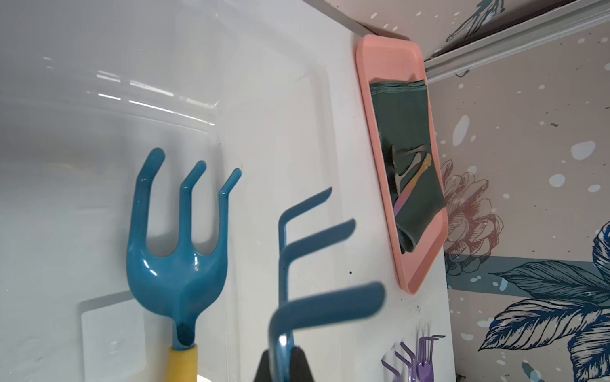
Operator: please estimate depth for point column 86, row 267
Robot: 137 millimetres.
Operator: Which of point column 478, row 20 and point column 249, row 208 is the camera farther from?
Robot: Point column 478, row 20.
Operator: Pick the nearer of point column 106, row 64 and point column 224, row 243.
Robot: Point column 106, row 64.
Operator: how far apart point column 533, row 348 and point column 76, row 155
Robot: 866 millimetres.
Operator: Say whether point column 76, row 155 sits closer to the lens than point column 533, row 348 does.
Robot: Yes.
